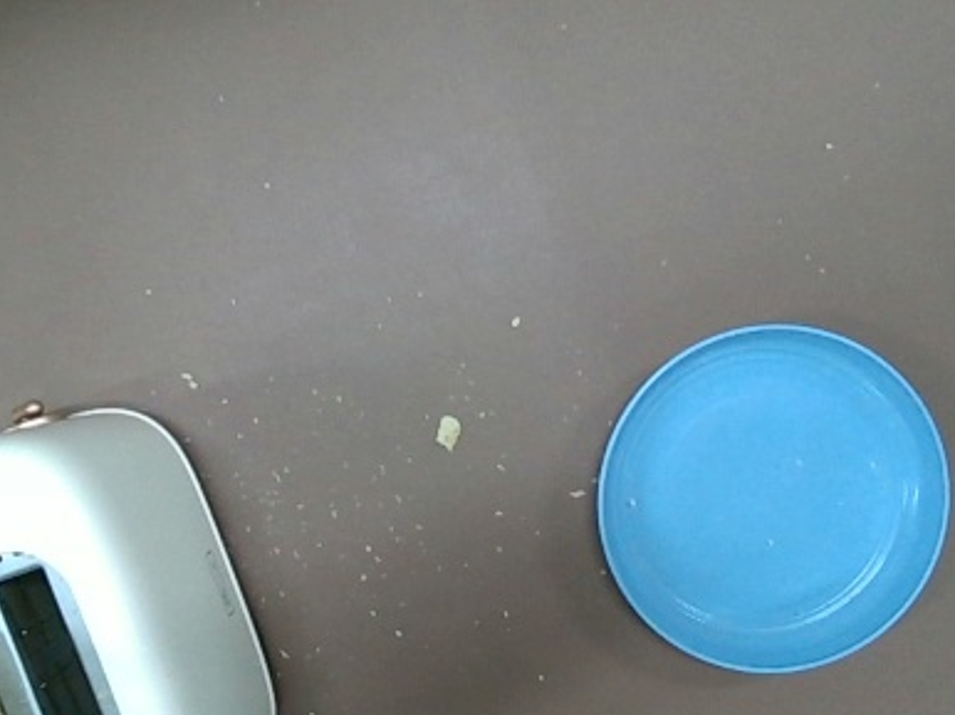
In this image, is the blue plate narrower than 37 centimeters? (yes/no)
Yes
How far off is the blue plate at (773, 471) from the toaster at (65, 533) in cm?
Just about 38.6 centimeters.
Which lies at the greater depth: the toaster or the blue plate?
It's the blue plate.
